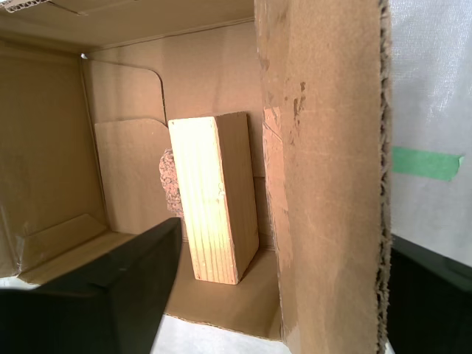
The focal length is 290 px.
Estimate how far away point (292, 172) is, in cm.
10.3
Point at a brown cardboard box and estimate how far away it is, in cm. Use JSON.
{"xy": [84, 134], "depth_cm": 28.4}
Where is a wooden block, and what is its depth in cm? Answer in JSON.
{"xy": [210, 145], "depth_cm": 18.3}
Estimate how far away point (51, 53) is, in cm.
25.0
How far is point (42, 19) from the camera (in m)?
0.190
